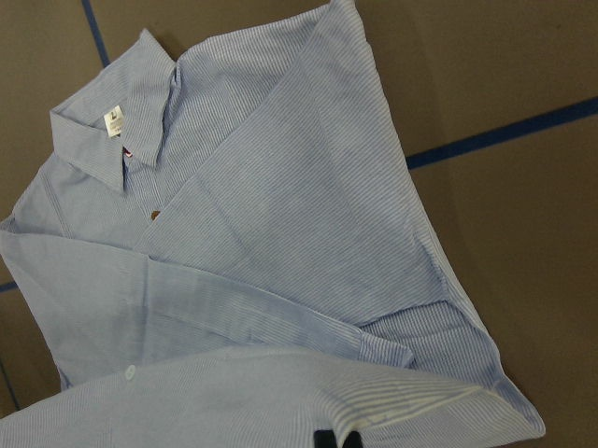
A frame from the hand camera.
Seen from the camera, point x=192, y=327 lies at a depth of 43.1 centimeters.
The picture puts point x=9, y=189 at a depth of 52.0 centimeters.
Of point x=70, y=89 and point x=369, y=191, the lower depth value goes to point x=369, y=191.
Relative to point x=377, y=427, point x=207, y=307 is further back by 23.0 centimeters.
The picture puts point x=335, y=263 at a depth of 35.0 centimeters.
The straight-line distance between point x=9, y=189 and point x=70, y=89 is 16.7 centimeters.
